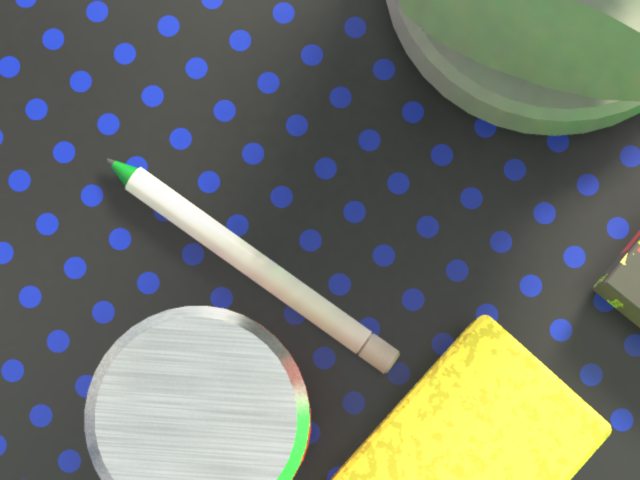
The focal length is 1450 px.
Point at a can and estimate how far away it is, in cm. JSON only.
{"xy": [197, 401], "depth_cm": 47.2}
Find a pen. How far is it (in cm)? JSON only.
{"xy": [256, 266], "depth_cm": 57.8}
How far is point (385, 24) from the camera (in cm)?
60.3
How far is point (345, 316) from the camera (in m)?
0.577
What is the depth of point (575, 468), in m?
0.542
